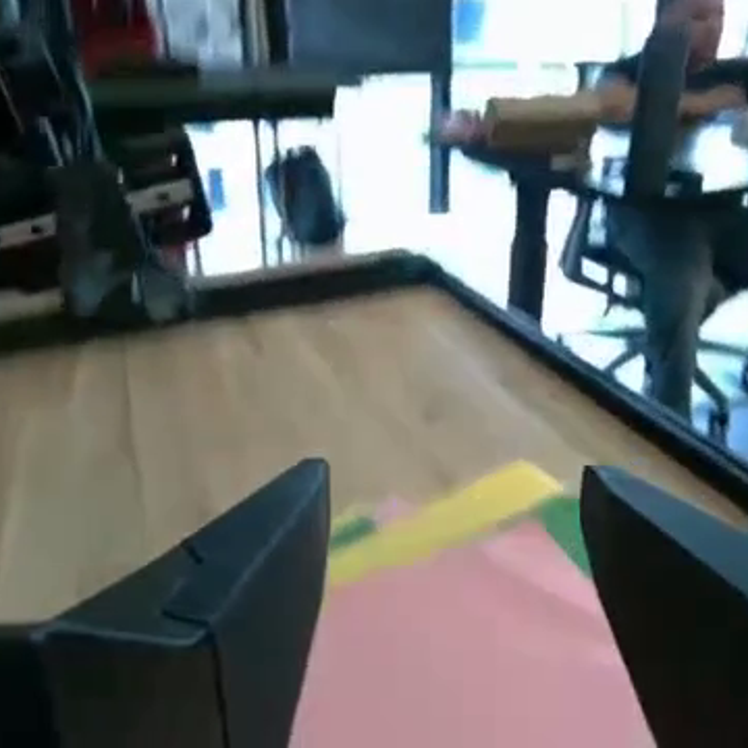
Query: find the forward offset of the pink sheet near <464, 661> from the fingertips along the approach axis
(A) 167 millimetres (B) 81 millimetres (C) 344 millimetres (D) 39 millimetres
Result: (A) 167 millimetres
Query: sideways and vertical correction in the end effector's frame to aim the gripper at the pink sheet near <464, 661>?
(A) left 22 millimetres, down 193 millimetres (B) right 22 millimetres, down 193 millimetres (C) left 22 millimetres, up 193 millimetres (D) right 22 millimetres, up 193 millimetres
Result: (B) right 22 millimetres, down 193 millimetres
